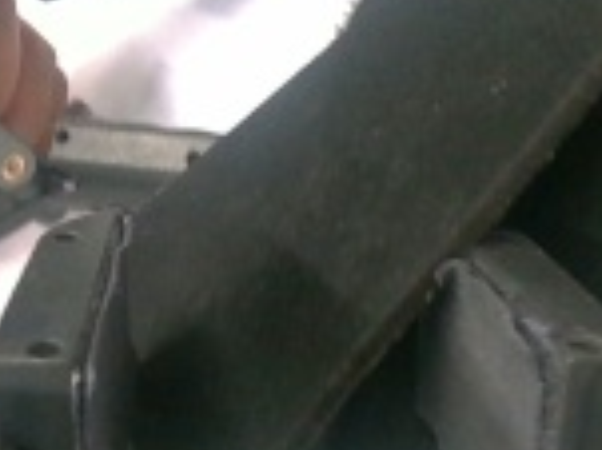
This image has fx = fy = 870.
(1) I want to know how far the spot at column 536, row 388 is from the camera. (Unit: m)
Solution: Around 0.070 m
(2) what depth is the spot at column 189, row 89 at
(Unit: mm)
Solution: Around 227 mm
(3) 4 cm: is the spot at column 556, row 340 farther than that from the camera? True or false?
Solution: True
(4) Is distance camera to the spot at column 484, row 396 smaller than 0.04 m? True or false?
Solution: False
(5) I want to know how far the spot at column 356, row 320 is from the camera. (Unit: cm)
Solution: Around 8.5 cm
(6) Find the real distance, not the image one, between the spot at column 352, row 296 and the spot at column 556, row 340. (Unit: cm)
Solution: Around 2.3 cm
